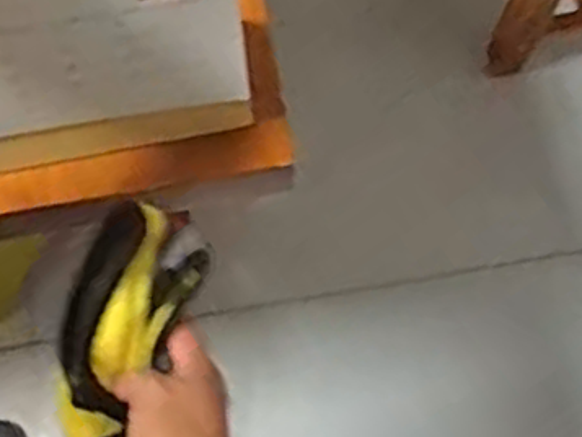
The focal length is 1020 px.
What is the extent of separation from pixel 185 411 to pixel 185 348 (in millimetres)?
82

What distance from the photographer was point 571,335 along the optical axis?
1.434 m

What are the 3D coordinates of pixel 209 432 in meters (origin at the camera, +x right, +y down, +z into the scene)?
(-0.041, 0.106, 0.511)

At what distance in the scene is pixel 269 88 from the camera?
2.271 ft

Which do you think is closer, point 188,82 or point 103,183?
point 188,82

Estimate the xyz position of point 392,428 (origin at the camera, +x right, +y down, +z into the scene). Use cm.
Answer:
(14.1, 29.3, 145.7)

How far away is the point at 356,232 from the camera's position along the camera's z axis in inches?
58.01

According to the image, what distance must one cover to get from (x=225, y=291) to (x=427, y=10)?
554 mm

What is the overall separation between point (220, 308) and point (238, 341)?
0.051 metres

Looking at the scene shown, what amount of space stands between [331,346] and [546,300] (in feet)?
0.991

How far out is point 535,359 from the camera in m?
1.444

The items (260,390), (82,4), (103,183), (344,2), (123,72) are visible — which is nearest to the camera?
(82,4)

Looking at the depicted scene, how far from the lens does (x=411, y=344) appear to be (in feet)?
4.729

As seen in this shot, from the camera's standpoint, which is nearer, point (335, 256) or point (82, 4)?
point (82, 4)

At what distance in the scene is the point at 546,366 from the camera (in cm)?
144.5

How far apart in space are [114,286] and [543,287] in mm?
946

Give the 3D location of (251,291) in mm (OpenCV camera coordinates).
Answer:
(-55, 100, 1413)

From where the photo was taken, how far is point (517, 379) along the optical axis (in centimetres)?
144.8

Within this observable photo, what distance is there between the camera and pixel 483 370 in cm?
144.6

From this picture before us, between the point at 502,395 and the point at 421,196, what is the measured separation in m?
0.300

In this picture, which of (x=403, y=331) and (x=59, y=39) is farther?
(x=403, y=331)

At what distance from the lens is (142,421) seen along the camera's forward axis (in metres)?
0.531

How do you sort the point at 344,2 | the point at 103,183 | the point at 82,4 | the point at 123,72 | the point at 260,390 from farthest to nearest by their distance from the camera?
the point at 344,2, the point at 260,390, the point at 103,183, the point at 123,72, the point at 82,4
